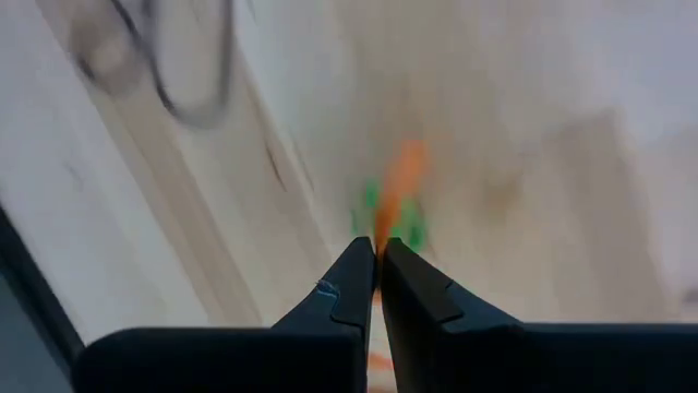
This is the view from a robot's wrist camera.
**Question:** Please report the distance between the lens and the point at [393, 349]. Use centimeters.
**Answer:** It's about 8.9 cm away.

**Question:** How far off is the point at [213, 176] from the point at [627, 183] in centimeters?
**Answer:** ~18.1 cm

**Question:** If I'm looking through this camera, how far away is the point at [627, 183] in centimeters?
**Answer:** Depth: 15.0 cm.

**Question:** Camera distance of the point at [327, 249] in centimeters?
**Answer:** I'd estimate 16.6 cm.

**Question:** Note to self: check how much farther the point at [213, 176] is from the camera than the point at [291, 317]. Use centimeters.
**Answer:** 10.1 cm, approximately.

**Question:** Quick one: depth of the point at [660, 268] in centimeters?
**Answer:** Roughly 15.5 cm.

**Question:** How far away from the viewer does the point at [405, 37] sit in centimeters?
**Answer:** 14.5 cm.

